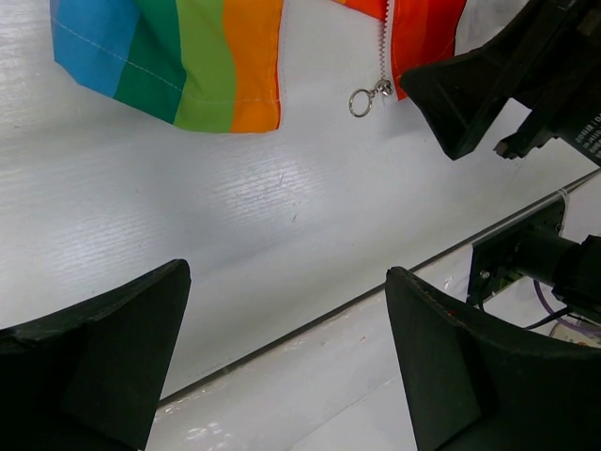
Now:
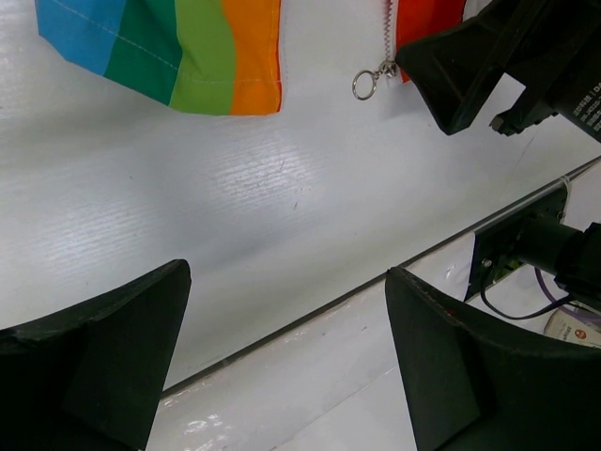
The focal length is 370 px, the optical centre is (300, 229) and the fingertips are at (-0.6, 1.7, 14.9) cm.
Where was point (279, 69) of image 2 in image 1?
[278, 89]
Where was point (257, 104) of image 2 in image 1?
[257, 122]
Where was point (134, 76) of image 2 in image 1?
[141, 97]
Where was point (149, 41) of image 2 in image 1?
[155, 66]
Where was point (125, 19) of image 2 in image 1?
[133, 46]
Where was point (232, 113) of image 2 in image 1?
[233, 130]
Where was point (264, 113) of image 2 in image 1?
[263, 130]
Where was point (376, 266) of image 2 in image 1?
[374, 276]
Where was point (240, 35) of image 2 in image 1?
[241, 58]
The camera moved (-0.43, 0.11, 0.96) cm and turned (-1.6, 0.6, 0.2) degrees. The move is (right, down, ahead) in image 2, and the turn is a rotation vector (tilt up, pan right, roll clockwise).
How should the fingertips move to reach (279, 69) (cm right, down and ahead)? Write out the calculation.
In image 1: (278, 89)
Lens distortion: small
Corrected for the turn = (278, 89) rotated by (1.6, -0.6, -0.2) degrees = (273, 77)
Shift in y = 77 - 69 = 8 px, too small to triangulate
Estimated depth ≈ 22.7 cm
Right of the camera = (x - centre x) · depth / focal length = (279 - 300) · 22.7 / 370 = -1.3 cm
Down from the camera = (y - centre y) · depth / focal length = (69 - 229) · 22.7 / 370 = -9.8 cm
Offset = (right, down, depth) - fingertips = (-1.3, -9.8, 22.7) - (-0.6, 1.7, 14.9) = (-0.7, -11.5, 7.8) cm
Would closing now pinch that exact spot? no
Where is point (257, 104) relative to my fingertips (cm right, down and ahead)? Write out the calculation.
In image 1: (257, 122)
Lens distortion: small
Corrected for the turn = (257, 122) rotated by (1.6, -0.6, -0.2) degrees = (252, 111)
Shift in y = 111 - 104 = 7 px, too small to triangulate
Estimated depth ≈ 21.8 cm
Right of the camera = (x - centre x) · depth / focal length = (257 - 300) · 21.8 / 370 = -2.5 cm
Down from the camera = (y - centre y) · depth / focal length = (104 - 229) · 21.8 / 370 = -7.4 cm
Offset = (right, down, depth) - fingertips = (-2.5, -7.4, 21.8) - (-0.6, 1.7, 14.9) = (-1.9, -9.1, 6.9) cm
Would closing now pinch that exact spot? no
